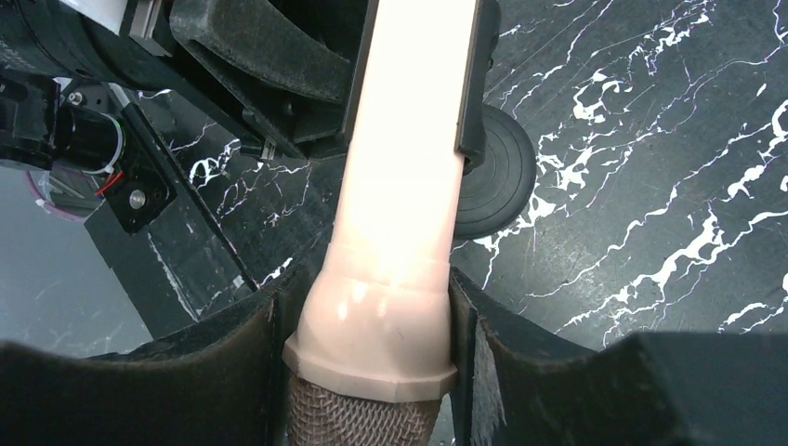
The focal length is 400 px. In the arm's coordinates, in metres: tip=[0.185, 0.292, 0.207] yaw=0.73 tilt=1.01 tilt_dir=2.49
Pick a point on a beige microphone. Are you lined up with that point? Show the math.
Beige microphone: pixel (368, 355)
Spot straight below the gripper: (373, 274)
Error right in the image ≈ 0.014 m
Error up in the image ≈ -0.020 m
Image right, in the arm's axes = (cos(yaw), sin(yaw)) = (cos(0.73), sin(0.73)) = (0.745, 0.667)
Image up, in the arm's axes = (-sin(yaw), cos(yaw)) = (-0.667, 0.745)
Move = error right × image right + error up × image up = 0.014 × (0.745, 0.667) + (-0.020) × (-0.667, 0.745) = (0.024, -0.006) m
Target = tip + move = (0.185, 0.292) + (0.024, -0.006) = (0.209, 0.286) m
Distance to move = √(0.024² + (-0.006)²) = 0.025 m
Lined up (within 0.02 m)? 0.025 ≥ 0.02, so no
